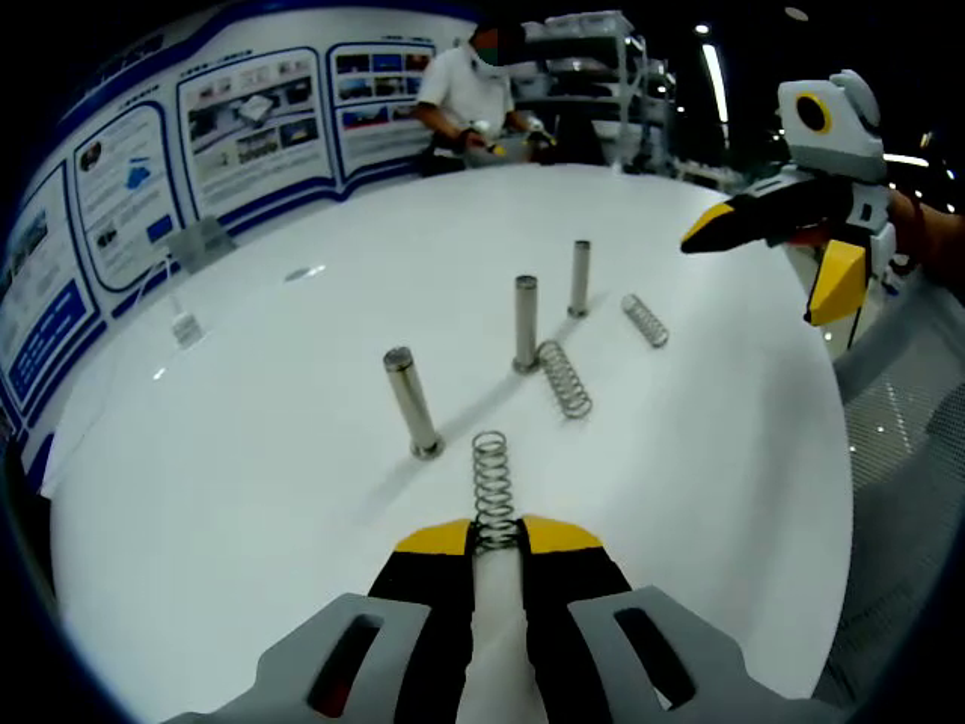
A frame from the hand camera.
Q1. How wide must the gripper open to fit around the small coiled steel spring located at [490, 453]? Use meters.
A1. 0.016

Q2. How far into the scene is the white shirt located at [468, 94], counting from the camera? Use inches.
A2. 41.1

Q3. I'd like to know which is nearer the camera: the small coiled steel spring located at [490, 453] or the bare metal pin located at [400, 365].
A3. bare metal pin

